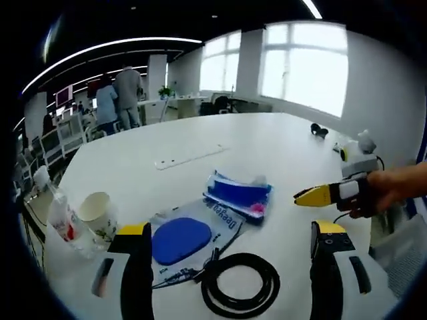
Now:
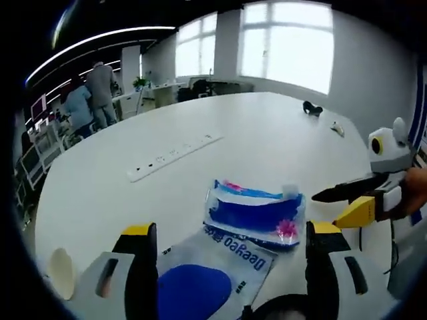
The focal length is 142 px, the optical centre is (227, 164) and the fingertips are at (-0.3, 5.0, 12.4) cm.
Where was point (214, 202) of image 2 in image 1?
[212, 183]
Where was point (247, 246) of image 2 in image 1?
[227, 211]
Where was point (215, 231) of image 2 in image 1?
[209, 201]
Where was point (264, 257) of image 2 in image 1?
[236, 220]
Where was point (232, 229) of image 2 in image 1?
[220, 200]
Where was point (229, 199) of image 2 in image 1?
[222, 180]
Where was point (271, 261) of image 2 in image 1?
[240, 223]
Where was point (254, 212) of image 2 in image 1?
[237, 191]
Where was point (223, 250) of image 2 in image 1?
[211, 212]
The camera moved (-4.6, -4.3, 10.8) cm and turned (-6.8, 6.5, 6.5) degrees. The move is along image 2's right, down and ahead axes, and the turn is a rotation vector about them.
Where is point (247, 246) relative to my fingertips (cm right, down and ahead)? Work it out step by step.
Same point in image 1: (227, 211)
Lens distortion: too large to triangulate
Estimated depth ≈ 15.1 cm
Right of the camera ≈ 2.5 cm
Down from the camera ≈ 10.0 cm
Offset = (right, down, depth) − fingertips = (2.5, 10.0, 15.1) − (-0.3, 5.0, 12.4) = (2.8, 5.0, 2.7) cm
Between the fingers? no
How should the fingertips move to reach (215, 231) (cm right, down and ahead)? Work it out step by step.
Same point in image 1: (209, 201)
Lens distortion: too large to triangulate
Estimated depth ≈ 17.4 cm
Right of the camera ≈ -1.6 cm
Down from the camera ≈ 9.0 cm
Offset = (right, down, depth) − fingertips = (-1.6, 9.0, 17.4) − (-0.3, 5.0, 12.4) = (-1.3, 4.0, 5.0) cm
Between the fingers? no
